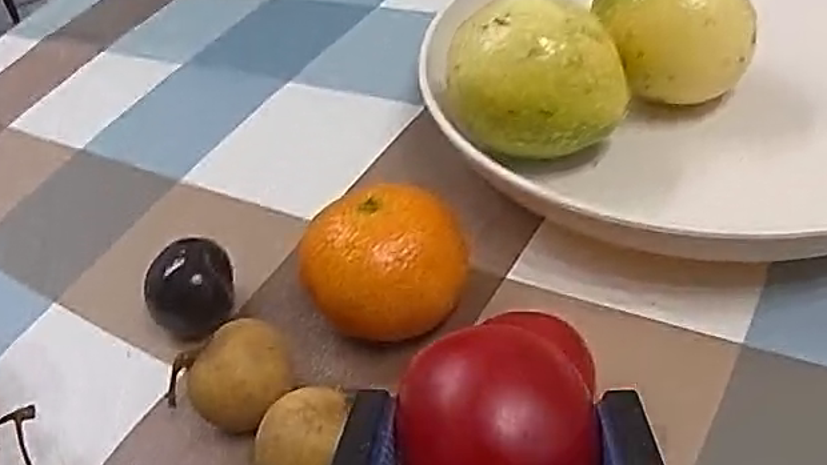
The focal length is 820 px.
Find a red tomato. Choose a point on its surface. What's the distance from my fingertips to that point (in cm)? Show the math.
Where the fingertips would meet: pixel (500, 443), depth: about 12.9 cm
Red tomato: pixel (499, 436), depth: about 10.5 cm
Forward = object depth - fingertip depth = 10.5 - 12.9 = -2.4 cm
Right of the fingertips: about 0.0 cm
Down from the fingertips: about -0.8 cm
Straight-line distance = sqrt(forward^2 + right^2 + down^2) = sqrt((-2.4)^2 + 0.0^2 + (-0.8)^2) = 2.5 cm
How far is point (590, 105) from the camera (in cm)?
22.4
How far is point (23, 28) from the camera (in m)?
0.418
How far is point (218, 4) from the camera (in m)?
0.386
